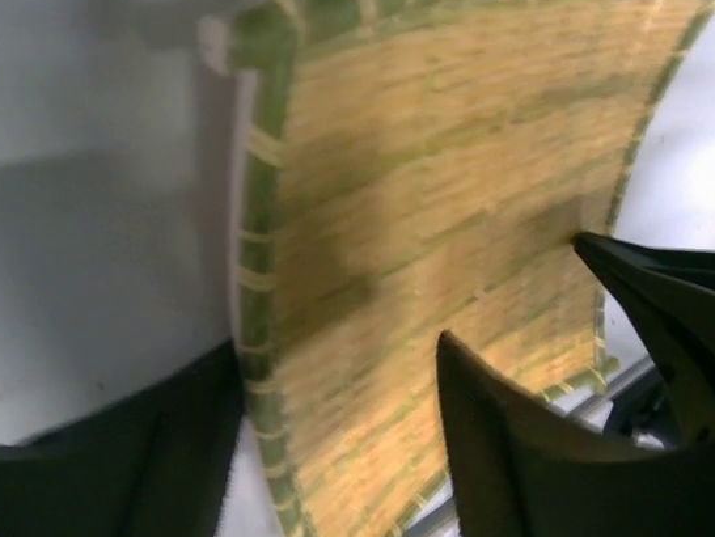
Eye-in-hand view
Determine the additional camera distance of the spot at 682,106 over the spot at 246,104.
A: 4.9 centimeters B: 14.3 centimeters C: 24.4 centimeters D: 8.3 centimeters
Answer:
B
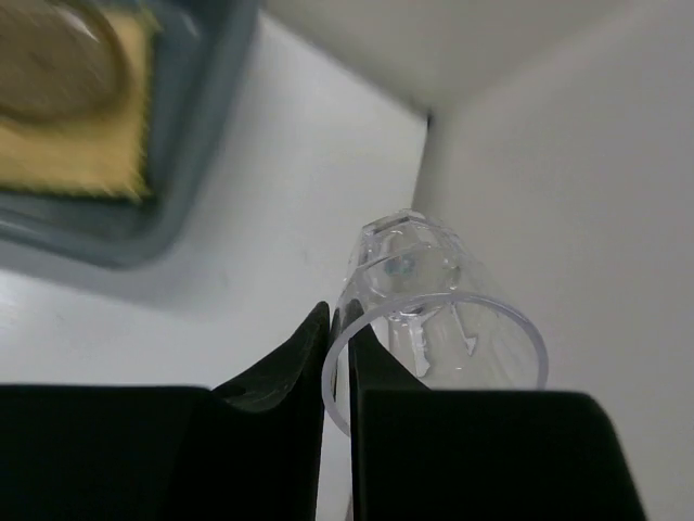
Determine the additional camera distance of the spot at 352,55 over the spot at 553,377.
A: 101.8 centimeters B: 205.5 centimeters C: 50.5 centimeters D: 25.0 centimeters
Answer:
D
